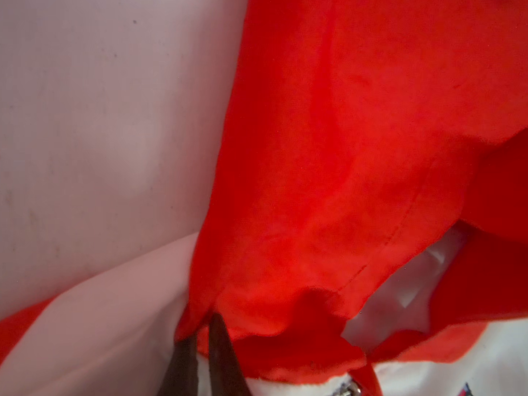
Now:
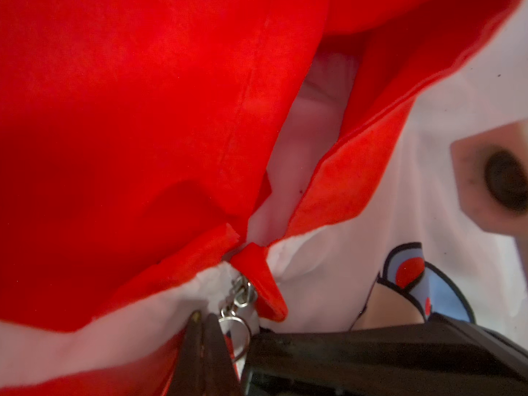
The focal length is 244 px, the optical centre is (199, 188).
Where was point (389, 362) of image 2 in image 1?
out of view
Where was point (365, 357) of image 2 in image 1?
out of view
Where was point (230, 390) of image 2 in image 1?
on the gripper
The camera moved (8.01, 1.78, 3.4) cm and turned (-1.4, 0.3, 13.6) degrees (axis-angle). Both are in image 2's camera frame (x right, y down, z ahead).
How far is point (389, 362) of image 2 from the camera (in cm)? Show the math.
Same point in image 1: out of view, so can't triangulate
Depth by eye ≈ 8.3 cm
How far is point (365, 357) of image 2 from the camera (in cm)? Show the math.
Same point in image 1: out of view, so can't triangulate
Depth by eye ≈ 8.6 cm
